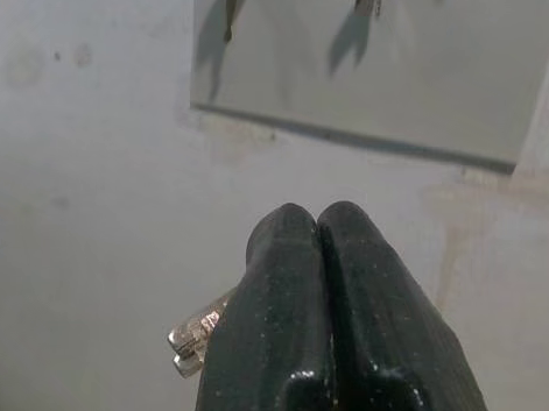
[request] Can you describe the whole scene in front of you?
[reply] My two dark, rounded gripper fingers are close together in front of a pale, stained surface, with a shiny metal piece showing beside them on the left. Near the top is a flat grey panel, where the ends of two small objects cast shadows. A few brownish marks run along the surface below the panel.
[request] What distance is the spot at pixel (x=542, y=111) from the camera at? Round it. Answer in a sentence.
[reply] The depth is 33 cm.
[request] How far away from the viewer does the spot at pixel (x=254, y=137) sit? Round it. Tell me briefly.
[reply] Approximately 43 cm.
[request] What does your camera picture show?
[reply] It shows my dark gripper fingers and a shiny metal piece in front of a pale, marked surface with a grey panel on it.
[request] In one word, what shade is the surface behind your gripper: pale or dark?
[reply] Pale
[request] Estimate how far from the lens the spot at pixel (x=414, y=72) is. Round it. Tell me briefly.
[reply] Close to 35 cm.
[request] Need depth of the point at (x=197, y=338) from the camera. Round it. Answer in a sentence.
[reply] I'd estimate 9 cm.
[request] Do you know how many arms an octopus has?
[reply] An octopus has eight arms.
